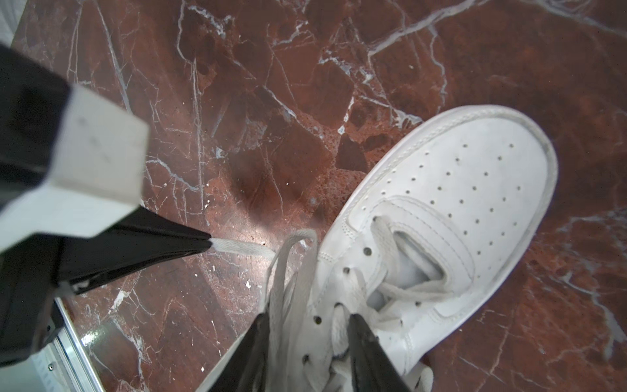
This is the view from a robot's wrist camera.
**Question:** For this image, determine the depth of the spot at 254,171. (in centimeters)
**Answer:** 20.6 cm

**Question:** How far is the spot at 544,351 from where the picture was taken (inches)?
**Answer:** 5.6 in

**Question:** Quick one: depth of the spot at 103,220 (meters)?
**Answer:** 0.065 m

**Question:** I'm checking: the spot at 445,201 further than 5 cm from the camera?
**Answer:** yes

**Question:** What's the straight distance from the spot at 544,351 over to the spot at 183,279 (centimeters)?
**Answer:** 30.7 cm

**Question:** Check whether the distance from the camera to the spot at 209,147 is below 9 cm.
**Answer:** no

